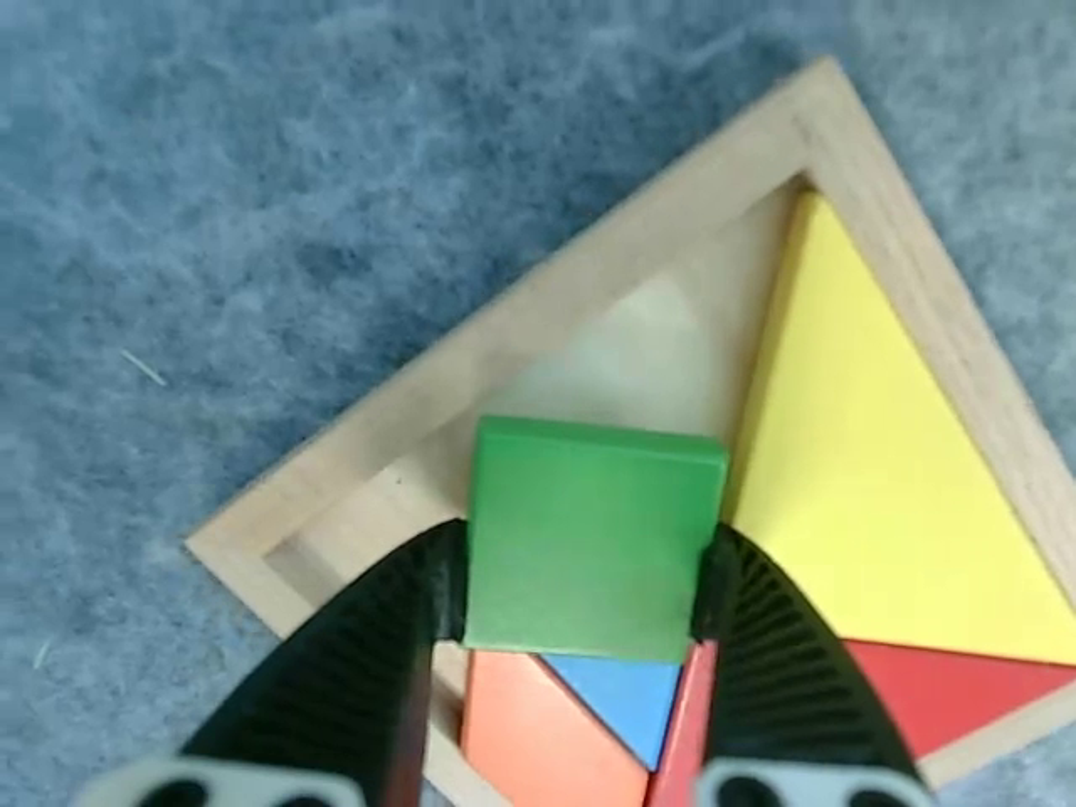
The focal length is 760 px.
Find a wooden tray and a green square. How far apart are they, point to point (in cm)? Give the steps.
Wooden tray: pixel (555, 303), depth ~ 10.9 cm
Green square: pixel (589, 538), depth ~ 10.9 cm
Offset across the image ~ 3.4 cm
Depth offset = 10.9 - 10.9 = 0.0 cm
Distance = sqrt(offset across the image**2 + depth offset**2) = sqrt(3.4**2 + 0.0**2) = 3.4 cm
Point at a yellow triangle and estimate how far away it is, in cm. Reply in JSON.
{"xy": [891, 488], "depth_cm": 11.7}
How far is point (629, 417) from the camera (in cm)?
12.1
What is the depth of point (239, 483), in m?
0.13
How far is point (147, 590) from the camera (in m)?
0.14
